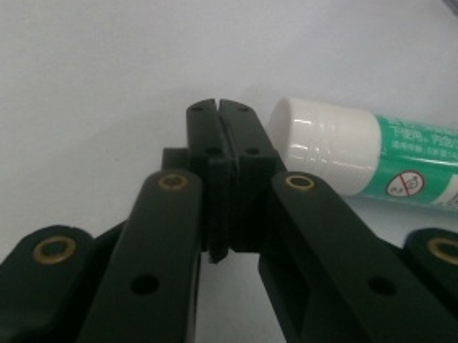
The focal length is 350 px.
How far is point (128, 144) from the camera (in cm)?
11.3
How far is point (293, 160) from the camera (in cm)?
9.6
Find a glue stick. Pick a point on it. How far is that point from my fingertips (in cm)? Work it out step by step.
Where the fingertips would meet: pixel (208, 148), depth ~ 10.8 cm
Glue stick: pixel (382, 157), depth ~ 9.4 cm
Forward = object depth - fingertip depth = 9.4 - 10.8 = -1.4 cm
Right of the fingertips ~ 4.7 cm
Down from the fingertips ~ 0.3 cm
Distance = sqrt(forward**2 + right**2 + down**2) = sqrt((-1.4)**2 + 4.7**2 + 0.3**2) = 4.9 cm
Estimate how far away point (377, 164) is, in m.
0.095
